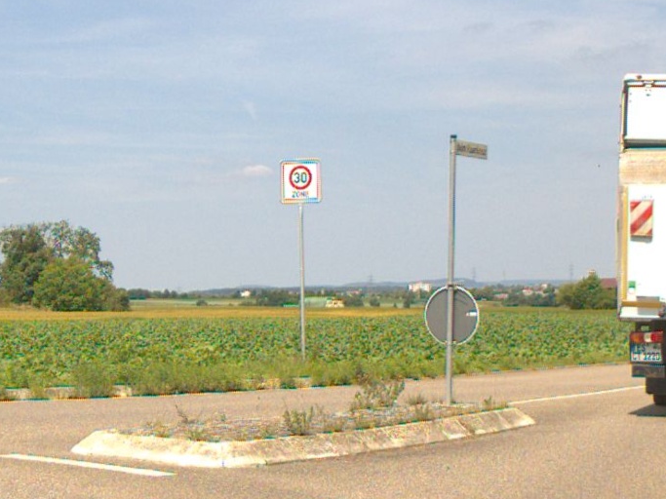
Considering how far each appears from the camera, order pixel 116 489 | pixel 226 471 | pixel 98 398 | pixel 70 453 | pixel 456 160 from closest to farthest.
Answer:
pixel 116 489 → pixel 226 471 → pixel 70 453 → pixel 456 160 → pixel 98 398

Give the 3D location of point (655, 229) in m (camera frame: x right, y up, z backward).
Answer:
(3.51, 0.22, -17.87)

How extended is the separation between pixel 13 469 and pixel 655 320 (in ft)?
28.6

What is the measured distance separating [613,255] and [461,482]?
683 centimetres

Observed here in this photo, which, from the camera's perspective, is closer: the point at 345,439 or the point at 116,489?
the point at 116,489

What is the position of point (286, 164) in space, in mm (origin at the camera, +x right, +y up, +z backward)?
(-777, 1342, -25949)

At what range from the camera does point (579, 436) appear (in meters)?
15.4

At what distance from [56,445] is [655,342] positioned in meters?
7.29

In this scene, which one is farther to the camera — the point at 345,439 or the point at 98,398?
the point at 98,398

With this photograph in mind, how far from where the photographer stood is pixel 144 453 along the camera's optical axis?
1261 centimetres

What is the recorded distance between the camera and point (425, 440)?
1453 cm

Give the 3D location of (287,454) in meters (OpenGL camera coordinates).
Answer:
(-0.38, -1.57, -12.68)

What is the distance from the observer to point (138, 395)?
20.9 m

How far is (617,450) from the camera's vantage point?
46.0 ft

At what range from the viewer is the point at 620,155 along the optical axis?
18021mm

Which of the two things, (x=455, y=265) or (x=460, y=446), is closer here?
(x=460, y=446)

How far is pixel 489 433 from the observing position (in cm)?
1565

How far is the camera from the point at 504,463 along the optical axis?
12761mm

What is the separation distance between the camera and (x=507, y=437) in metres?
15.3

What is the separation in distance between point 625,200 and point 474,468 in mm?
6246

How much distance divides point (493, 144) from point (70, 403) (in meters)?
6.01

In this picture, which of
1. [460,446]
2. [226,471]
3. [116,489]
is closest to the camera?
[116,489]

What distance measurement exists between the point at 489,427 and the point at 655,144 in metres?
4.51
